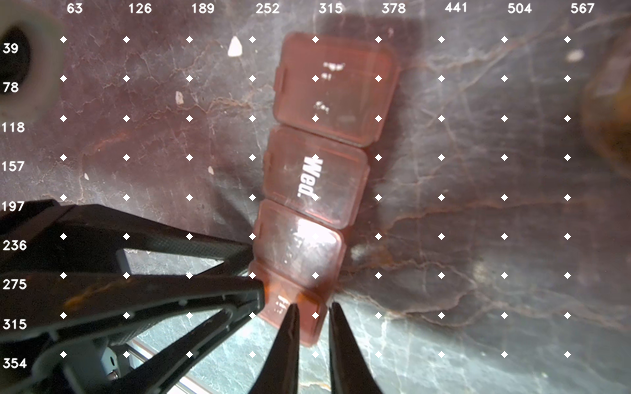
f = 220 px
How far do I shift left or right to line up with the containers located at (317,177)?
3 millimeters right, approximately.
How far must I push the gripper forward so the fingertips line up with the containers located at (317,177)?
Roughly 12 millimeters.
